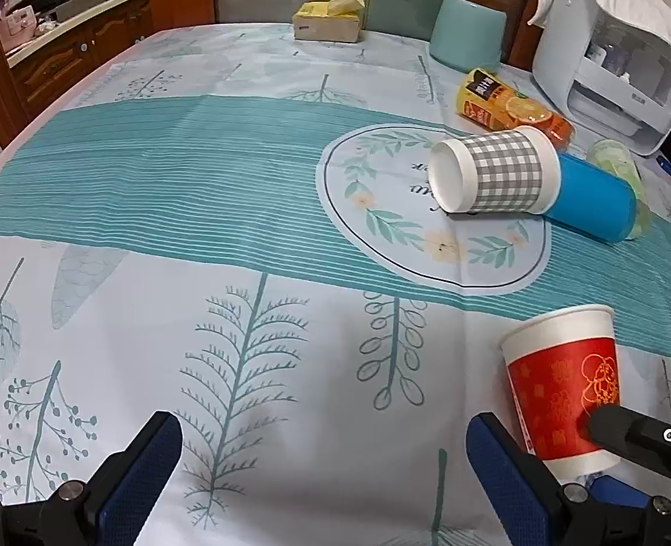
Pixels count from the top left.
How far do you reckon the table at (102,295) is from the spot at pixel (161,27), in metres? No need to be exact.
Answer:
0.71 metres
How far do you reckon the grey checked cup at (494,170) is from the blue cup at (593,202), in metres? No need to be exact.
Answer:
0.11 metres
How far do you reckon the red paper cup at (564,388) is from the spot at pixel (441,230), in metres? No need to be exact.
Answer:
0.15 metres
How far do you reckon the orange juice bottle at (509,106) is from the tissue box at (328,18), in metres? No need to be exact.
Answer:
0.33 metres
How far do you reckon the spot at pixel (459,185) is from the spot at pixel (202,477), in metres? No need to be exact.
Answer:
0.23 metres
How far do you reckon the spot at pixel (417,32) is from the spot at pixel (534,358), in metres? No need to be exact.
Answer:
0.69 metres
